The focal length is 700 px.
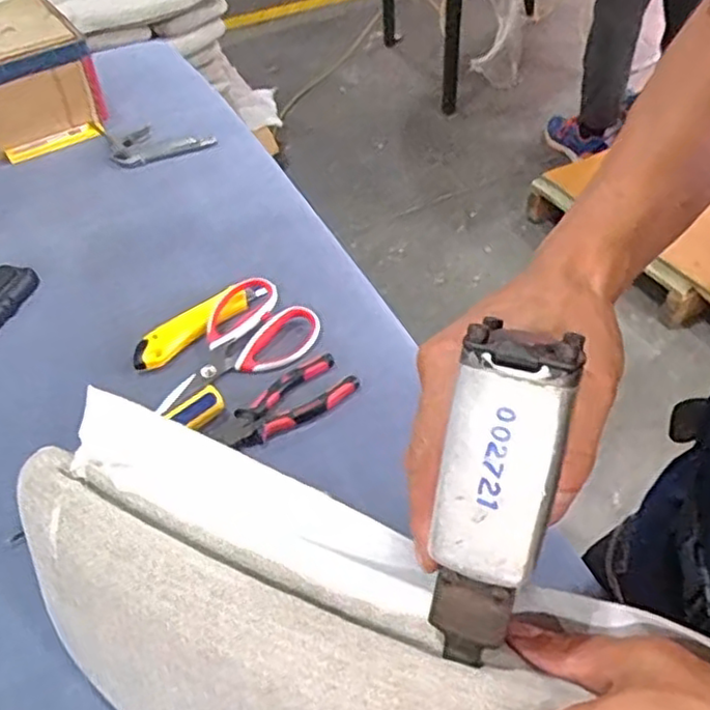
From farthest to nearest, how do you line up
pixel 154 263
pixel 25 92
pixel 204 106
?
pixel 204 106
pixel 25 92
pixel 154 263

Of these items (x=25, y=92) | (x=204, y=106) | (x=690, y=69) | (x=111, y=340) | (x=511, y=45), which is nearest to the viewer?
(x=690, y=69)

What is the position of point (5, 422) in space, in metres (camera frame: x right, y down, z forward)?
(-0.316, 0.061, 0.617)

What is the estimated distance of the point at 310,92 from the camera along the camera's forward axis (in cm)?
257.0

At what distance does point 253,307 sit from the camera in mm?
717

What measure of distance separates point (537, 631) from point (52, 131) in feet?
3.081

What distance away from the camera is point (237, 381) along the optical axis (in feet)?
2.098

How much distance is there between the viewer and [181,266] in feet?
2.528

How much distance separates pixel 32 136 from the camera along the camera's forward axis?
95.6 centimetres

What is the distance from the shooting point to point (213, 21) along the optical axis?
187.6 centimetres

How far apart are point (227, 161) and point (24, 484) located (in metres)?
0.654

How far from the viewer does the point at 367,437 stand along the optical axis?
0.609 metres

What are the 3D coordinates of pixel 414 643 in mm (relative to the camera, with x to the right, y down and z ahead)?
(24, 118, 295)

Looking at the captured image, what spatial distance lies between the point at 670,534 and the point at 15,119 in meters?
0.929

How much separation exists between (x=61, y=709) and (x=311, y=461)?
0.822ft

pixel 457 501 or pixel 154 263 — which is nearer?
pixel 457 501

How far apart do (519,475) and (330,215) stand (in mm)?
1879

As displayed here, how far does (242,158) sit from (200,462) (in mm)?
682

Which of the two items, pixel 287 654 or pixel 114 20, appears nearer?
pixel 287 654

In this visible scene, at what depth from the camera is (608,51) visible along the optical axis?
188.7 centimetres

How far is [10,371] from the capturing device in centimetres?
66.1

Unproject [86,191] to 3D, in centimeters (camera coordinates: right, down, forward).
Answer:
(-34.4, -21.0, 86.9)

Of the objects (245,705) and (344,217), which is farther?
(344,217)
